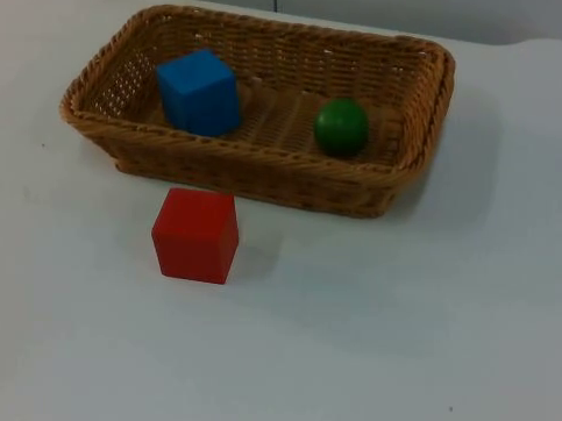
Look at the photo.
Of the woven brown basket at pixel (289, 68) and the red cube at pixel (196, 230), the one nearer the lens is the red cube.
The blue cube at pixel (196, 81) appears at a camera distance of 22.5 inches.
The span of the woven brown basket at pixel (289, 68) along its longest direction is 11.6 inches.
The camera is separated from the green ball at pixel (341, 125) by 21.9 inches.
